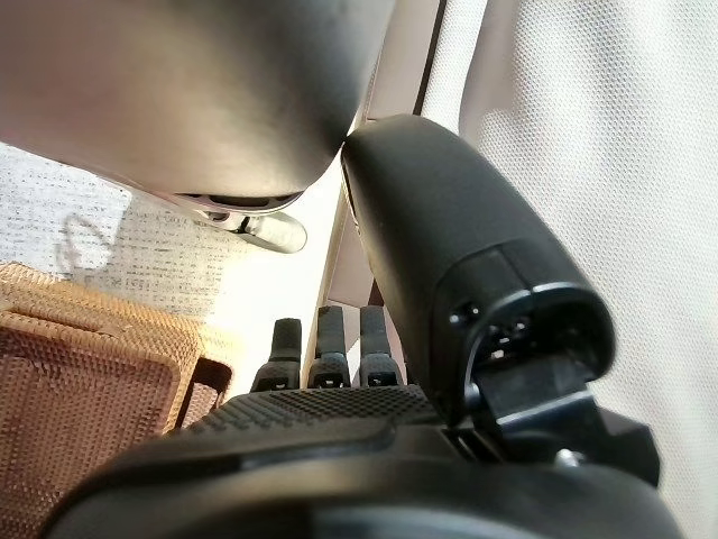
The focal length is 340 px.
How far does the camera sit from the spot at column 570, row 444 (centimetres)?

5.0 centimetres

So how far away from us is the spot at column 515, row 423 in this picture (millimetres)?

50 millimetres

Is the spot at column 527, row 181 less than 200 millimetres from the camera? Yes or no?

No

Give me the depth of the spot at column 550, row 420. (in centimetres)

5.0 centimetres

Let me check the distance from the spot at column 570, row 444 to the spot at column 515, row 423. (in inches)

0.3 inches

